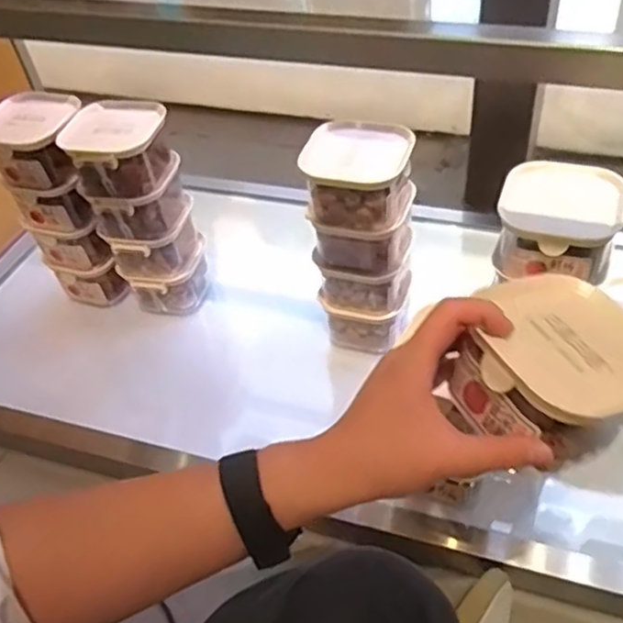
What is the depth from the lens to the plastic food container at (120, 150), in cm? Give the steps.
Edge pixels: (61, 149), (170, 150)
Actual span across the line of sight ≈ 13.4 cm
Span in pixels = √((170 − 61)² + (150 − 149)²) = 109 px
Focal length ≈ 660 px
Depth = focal length × actual span ÷ span in pixels = 660 × 13.4 ÷ 109 = 81.1 cm
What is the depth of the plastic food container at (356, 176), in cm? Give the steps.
Edge pixels: (297, 164), (410, 164)
Actual span across the line of sight ≈ 12.6 cm
Span in pixels = 410 − 297 = 113 px
Depth = focal length × actual span ÷ span in pixels = 660 × 12.6 ÷ 113 = 73.6 cm
